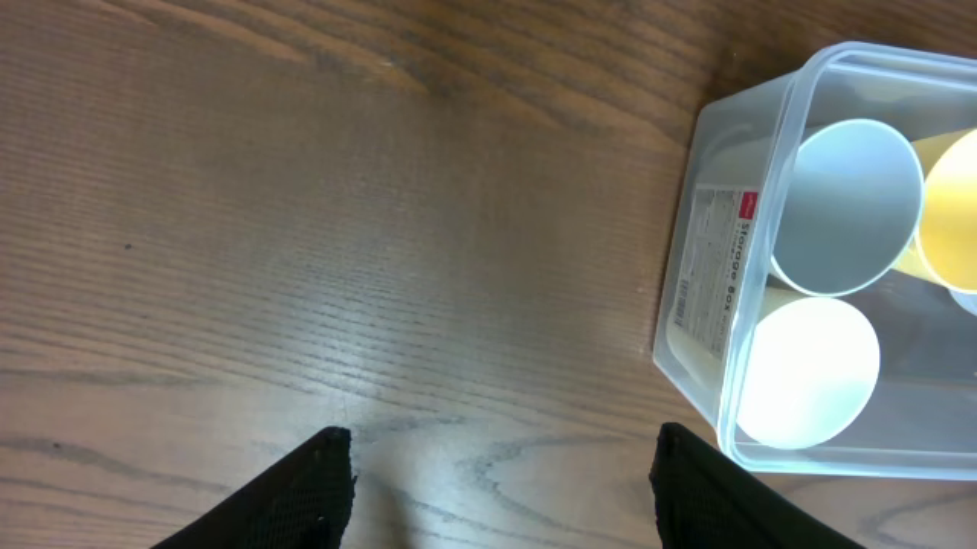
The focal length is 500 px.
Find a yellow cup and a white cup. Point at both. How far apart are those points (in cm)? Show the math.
Yellow cup: at (938, 260), depth: about 22.8 cm
White cup: at (812, 371), depth: about 22.9 cm
Offset in the image plane: about 7.8 cm
Depth offset = 22.9 - 22.8 = 0.1 cm
Distance = sqrt(offset in the image plane^2 + depth offset^2) = sqrt(7.8^2 + 0.1^2) = 7.8 cm
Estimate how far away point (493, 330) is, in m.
0.297
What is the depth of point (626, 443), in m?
0.325
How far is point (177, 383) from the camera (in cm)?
27.8
